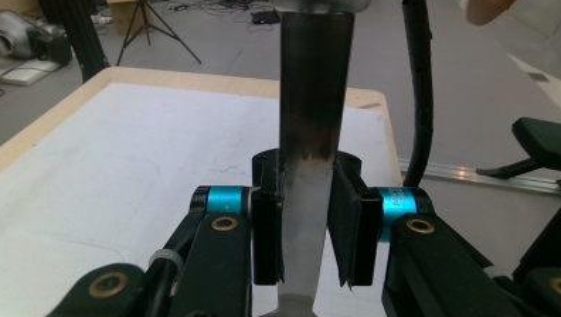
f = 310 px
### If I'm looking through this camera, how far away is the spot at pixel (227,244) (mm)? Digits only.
62

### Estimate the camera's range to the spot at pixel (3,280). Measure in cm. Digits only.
28

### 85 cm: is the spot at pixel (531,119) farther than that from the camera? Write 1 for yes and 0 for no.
0

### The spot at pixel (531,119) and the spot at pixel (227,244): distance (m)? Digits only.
0.48

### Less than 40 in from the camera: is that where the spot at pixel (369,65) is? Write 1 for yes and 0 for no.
0

